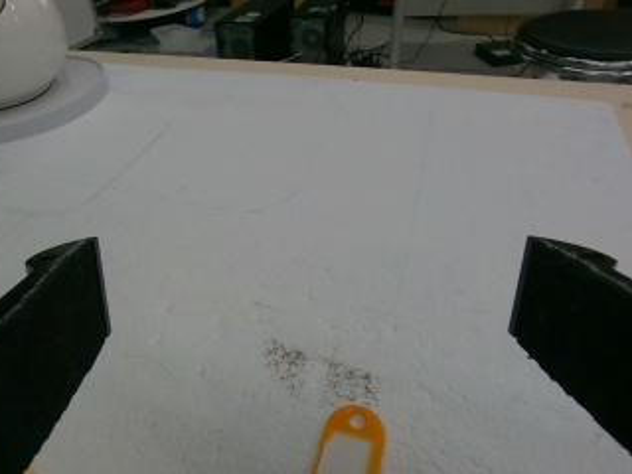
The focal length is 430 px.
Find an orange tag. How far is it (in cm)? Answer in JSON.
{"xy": [350, 449], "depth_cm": 15.4}
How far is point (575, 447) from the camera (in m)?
0.15
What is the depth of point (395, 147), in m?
0.30
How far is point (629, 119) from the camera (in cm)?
30.5
